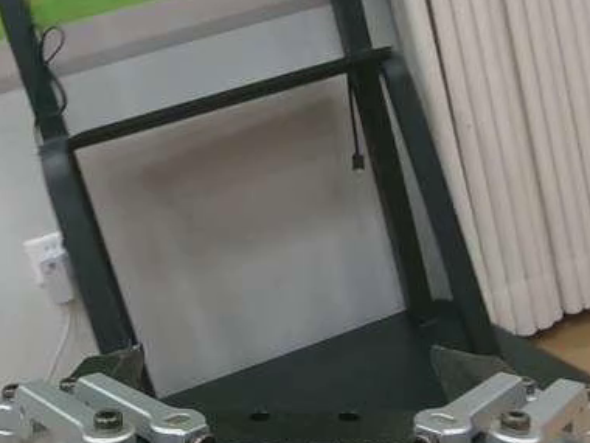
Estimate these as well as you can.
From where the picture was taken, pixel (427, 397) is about 922 millimetres away.
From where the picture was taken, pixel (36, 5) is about 1007 millimetres away.
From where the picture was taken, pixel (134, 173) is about 1095 millimetres away.
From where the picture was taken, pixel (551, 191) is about 1131 millimetres away.
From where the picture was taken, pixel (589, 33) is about 1096 millimetres away.
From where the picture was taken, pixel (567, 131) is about 1116 millimetres away.
